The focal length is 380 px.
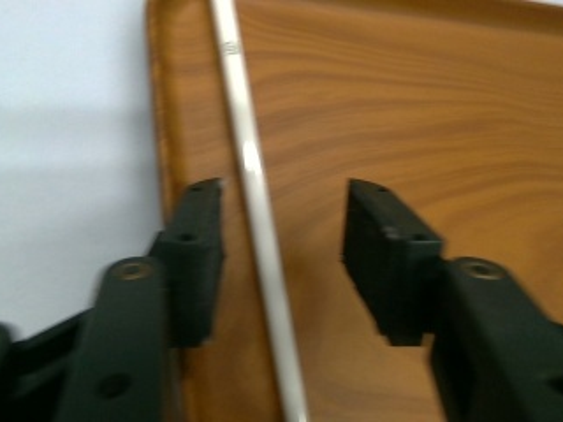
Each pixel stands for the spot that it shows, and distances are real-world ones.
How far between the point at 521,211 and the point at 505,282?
0.340 feet

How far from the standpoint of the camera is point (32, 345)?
6.0 cm

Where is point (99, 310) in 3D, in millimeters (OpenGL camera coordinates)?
(-29, -16, -58)

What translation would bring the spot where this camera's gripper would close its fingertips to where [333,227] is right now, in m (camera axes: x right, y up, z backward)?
(0.013, -0.003, -0.012)

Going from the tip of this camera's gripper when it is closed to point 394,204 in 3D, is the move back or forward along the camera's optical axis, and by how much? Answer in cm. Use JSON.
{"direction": "back", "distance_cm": 2.5}

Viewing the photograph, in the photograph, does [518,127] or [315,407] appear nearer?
[315,407]

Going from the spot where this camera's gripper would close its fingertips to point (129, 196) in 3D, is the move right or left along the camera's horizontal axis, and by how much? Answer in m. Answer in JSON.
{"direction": "left", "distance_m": 0.047}

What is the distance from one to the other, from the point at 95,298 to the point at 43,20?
0.101 metres

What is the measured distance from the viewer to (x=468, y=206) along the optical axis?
14.8 centimetres

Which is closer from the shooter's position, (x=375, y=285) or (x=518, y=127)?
(x=375, y=285)

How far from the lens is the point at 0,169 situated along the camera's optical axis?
0.097 metres

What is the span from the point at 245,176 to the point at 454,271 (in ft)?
0.212

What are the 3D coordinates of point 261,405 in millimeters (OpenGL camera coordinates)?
(-5, -51, -100)

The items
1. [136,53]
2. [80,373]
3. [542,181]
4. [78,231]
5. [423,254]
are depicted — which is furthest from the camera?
[542,181]

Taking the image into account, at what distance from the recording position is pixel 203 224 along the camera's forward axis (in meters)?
0.077

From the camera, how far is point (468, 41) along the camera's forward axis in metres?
0.182

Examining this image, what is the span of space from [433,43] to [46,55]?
0.153 metres

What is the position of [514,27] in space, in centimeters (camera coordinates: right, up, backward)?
(11.6, 9.2, -19.7)

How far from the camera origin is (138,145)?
0.113 metres

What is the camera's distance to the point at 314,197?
0.125 m

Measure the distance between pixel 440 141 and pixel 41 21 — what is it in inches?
5.76

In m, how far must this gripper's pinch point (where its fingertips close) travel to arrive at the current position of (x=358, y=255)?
0.027

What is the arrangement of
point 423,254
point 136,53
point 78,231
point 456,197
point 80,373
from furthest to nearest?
1. point 456,197
2. point 136,53
3. point 78,231
4. point 423,254
5. point 80,373

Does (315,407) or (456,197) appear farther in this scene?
(456,197)

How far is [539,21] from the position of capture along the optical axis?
0.662 ft

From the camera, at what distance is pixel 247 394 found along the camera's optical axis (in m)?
0.099

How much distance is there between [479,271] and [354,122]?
0.080m
